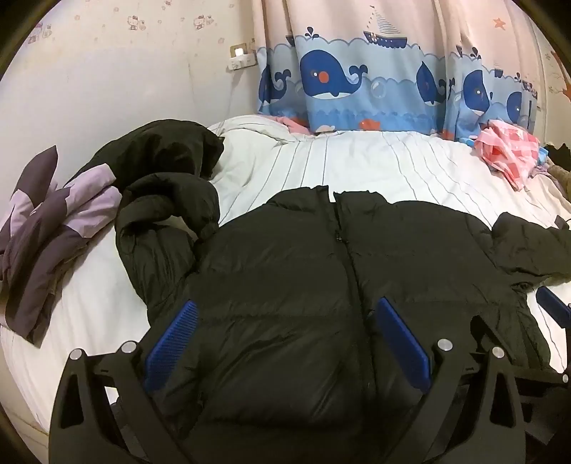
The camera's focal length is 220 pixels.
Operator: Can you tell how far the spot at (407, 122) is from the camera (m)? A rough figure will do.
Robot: 0.82 m
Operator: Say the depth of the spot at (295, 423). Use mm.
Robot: 123 mm
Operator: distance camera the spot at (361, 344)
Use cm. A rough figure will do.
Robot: 17 cm
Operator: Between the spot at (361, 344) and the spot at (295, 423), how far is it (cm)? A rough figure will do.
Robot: 9 cm
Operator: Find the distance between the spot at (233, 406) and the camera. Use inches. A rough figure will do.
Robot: 6 in
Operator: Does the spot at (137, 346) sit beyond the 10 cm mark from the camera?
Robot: nope
